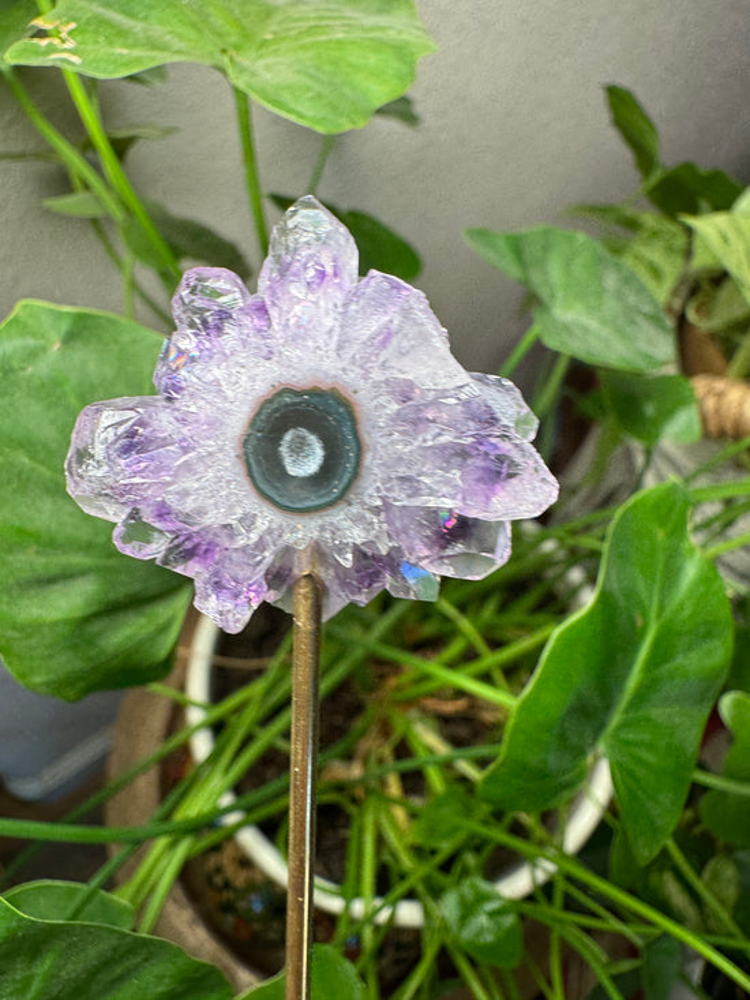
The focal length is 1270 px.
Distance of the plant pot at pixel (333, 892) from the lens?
roughly 0.499 metres
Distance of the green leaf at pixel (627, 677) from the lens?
roughly 0.406 metres
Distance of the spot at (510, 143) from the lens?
roughly 0.634 metres
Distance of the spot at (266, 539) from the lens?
roughly 0.311 metres
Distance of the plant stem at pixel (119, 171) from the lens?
roughly 0.421 metres
